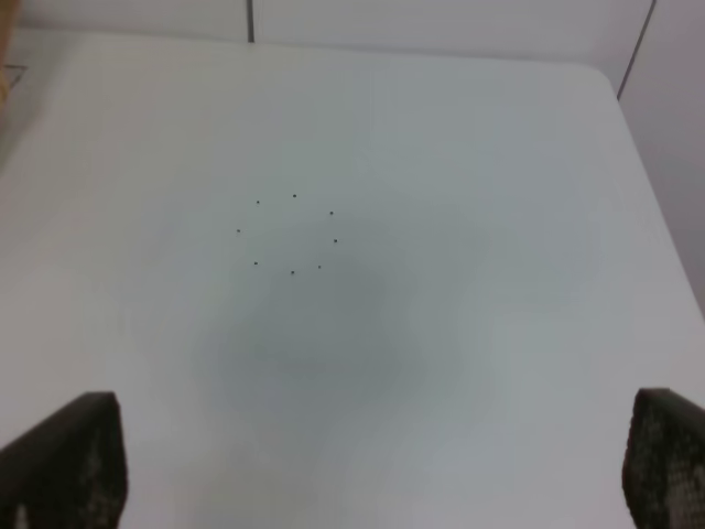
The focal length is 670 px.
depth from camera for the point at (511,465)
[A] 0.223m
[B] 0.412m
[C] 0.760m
[B]
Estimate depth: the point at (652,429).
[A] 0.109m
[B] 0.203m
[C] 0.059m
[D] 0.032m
[A]
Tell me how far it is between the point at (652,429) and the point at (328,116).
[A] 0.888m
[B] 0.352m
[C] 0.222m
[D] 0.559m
[D]
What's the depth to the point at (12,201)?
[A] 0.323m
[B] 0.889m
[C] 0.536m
[C]
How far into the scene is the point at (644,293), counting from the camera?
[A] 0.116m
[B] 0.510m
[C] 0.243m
[B]
